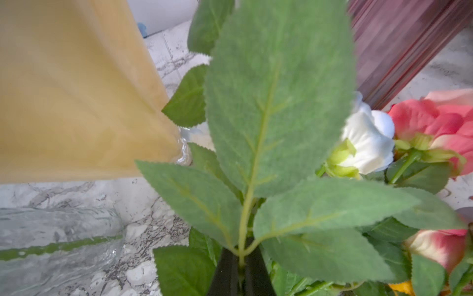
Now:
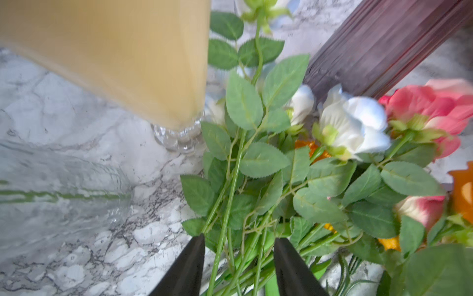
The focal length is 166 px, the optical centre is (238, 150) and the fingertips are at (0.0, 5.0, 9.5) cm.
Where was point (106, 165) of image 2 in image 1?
[98, 208]
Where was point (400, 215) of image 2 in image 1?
[411, 254]
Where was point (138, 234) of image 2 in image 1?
[131, 275]
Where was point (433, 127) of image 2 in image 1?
[441, 147]
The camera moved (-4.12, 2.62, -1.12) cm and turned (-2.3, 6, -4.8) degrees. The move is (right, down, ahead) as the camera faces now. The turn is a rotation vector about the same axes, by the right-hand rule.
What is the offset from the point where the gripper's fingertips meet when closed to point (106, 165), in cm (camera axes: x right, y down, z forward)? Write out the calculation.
In image 1: (98, 208)
Lens distortion: small
With the camera's turn undone = (98, 208) rotated by (2.3, -6, 4.8) degrees = (63, 193)
Disparity in x = 63 − 106 = -43 px
Pixels from centre = 63 − 238 = -175 px
Depth = (focal length × move right − pixels from centre × move ahead) / disparity = (166 × (-4.12) − (-175) × (-1.12)) / (-43) = (-683.92 − 196) / (-43) = -879.92 / (-43) = 20.5 cm
Right of the camera ≈ -16.4 cm
Down from the camera ≈ 1.7 cm
Offset = (right, down, depth) − fingertips = (-16.4, 1.7, 20.5) − (0.0, 5.0, 9.5) = (-16.4, -3.3, 11.0) cm
Would closing now pinch that exact spot? no
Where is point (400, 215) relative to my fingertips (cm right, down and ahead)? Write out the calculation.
In image 1: (411, 254)
Lens distortion: small
With the camera's turn undone = (411, 254) rotated by (2.3, -6, 4.8) degrees = (367, 248)
Disparity in x = 367 − 400 = -33 px
Pixels from centre = 367 − 238 = 129 px
Depth = (focal length × move right − pixels from centre × move ahead) / disparity = (166 × (-4.12) − 129 × (-1.12)) / (-33) = (-683.92 − (-144.48)) / (-33) = -539.44 / (-33) = 16.3 cm
Right of the camera ≈ 15.9 cm
Down from the camera ≈ 6.0 cm
Offset = (right, down, depth) − fingertips = (15.9, 6.0, 16.3) − (0.0, 5.0, 9.5) = (15.9, 1.0, 6.8) cm
Would closing now pinch that exact spot? no
